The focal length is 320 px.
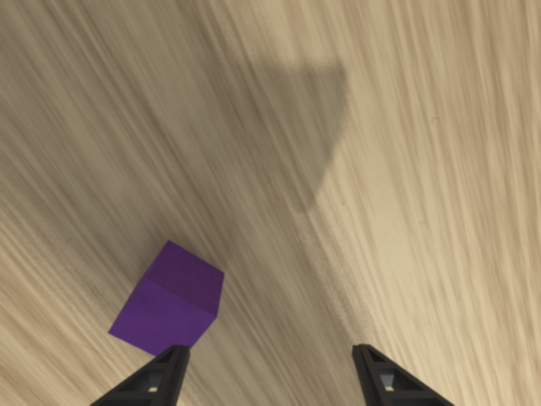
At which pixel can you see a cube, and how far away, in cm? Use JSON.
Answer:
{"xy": [171, 302], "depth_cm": 12.7}

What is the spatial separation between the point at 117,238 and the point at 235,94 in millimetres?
87

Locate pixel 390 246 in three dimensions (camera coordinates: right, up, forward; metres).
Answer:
(0.059, -0.022, 0.158)

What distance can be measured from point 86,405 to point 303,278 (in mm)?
152

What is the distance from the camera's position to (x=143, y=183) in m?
0.142

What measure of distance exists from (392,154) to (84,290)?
0.535ft

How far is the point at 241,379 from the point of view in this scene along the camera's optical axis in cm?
18.7

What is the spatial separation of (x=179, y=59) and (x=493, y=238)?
0.167 metres

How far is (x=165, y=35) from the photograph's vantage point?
0.122 m

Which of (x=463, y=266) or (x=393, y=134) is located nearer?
(x=393, y=134)

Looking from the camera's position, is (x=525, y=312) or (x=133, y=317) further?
(x=525, y=312)

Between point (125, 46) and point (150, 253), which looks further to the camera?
point (150, 253)

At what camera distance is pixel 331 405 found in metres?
0.197

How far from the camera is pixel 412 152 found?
0.464 ft

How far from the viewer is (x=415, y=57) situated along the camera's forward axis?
0.128 metres

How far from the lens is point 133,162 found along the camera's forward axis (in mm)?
139

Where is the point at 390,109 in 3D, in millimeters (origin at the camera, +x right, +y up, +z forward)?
(51, 39, 135)

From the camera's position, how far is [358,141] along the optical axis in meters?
0.139
